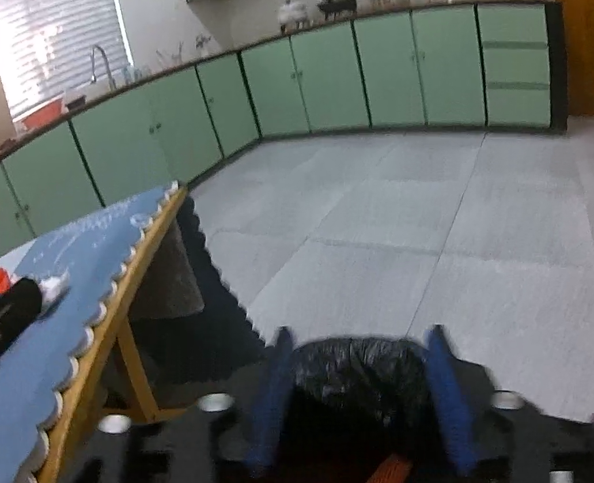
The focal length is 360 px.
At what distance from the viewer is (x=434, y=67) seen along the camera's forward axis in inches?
68.04

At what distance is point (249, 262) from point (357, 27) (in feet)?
5.08

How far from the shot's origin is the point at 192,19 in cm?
256.0

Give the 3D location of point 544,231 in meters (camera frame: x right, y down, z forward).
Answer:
(0.791, -0.035, 0.939)

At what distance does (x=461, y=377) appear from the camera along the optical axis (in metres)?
0.07

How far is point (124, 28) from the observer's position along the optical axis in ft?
6.88

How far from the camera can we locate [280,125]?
2579mm

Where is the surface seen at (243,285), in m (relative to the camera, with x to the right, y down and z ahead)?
(-0.180, 0.144, 1.177)

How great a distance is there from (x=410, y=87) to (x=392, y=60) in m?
0.20

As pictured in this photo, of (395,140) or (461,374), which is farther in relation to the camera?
(395,140)

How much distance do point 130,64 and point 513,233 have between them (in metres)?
2.68

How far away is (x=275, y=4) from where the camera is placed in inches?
100.03

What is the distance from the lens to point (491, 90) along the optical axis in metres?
1.61

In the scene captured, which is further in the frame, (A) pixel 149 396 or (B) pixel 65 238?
(B) pixel 65 238

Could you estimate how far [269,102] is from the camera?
251.0 cm

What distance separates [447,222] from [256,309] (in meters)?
0.70

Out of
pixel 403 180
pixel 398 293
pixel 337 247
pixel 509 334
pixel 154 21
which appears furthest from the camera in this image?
pixel 154 21
